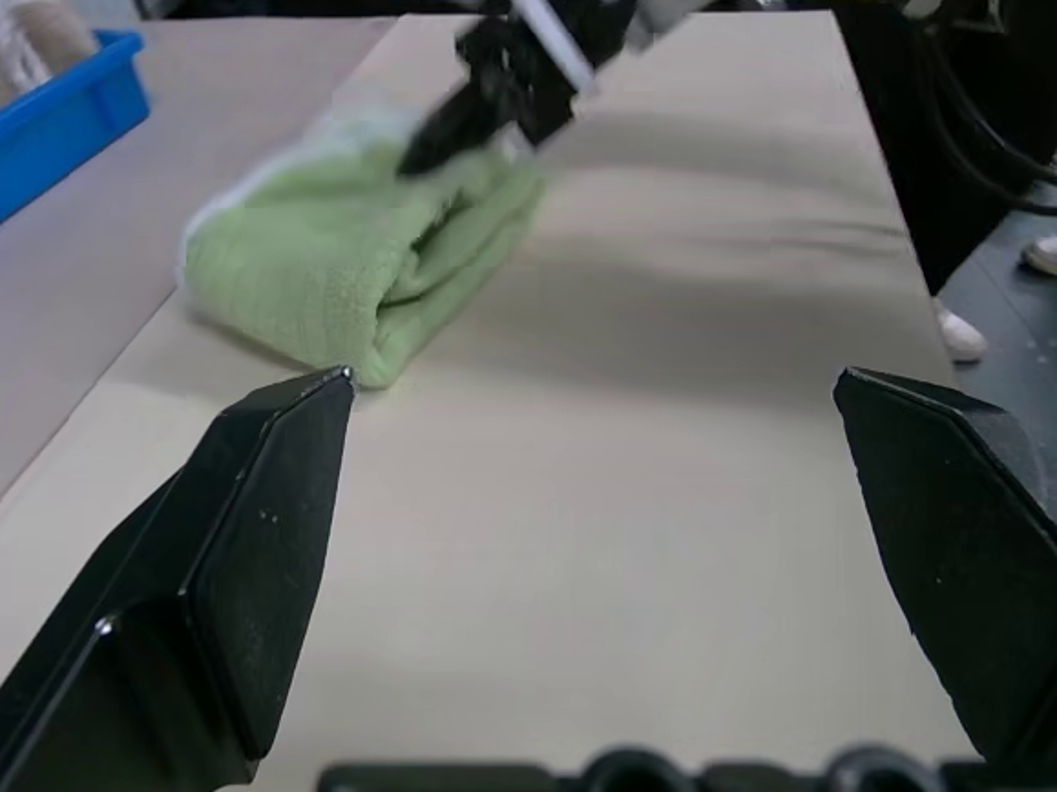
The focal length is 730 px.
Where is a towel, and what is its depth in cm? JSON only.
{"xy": [345, 252], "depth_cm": 30.5}
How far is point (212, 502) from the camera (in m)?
0.07
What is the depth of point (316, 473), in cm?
8.6
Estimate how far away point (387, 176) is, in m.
0.36
